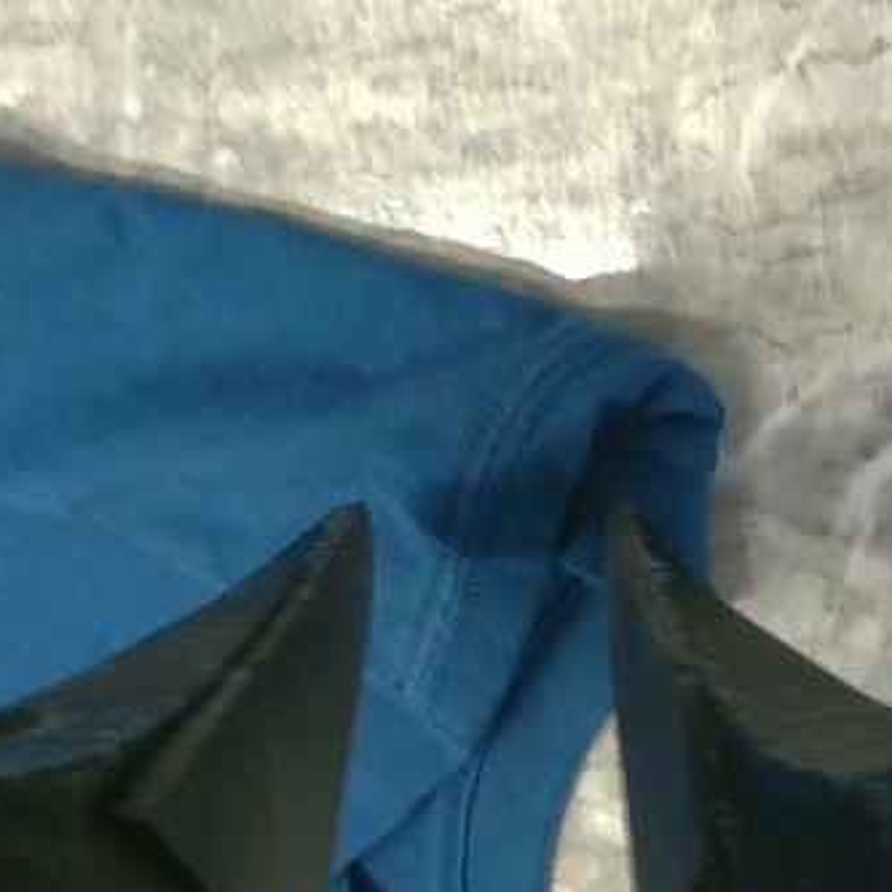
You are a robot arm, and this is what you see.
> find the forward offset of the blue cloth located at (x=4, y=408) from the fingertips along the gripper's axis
The blue cloth located at (x=4, y=408) is 0.05 metres ahead.
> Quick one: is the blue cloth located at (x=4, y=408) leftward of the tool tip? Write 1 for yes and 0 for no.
1
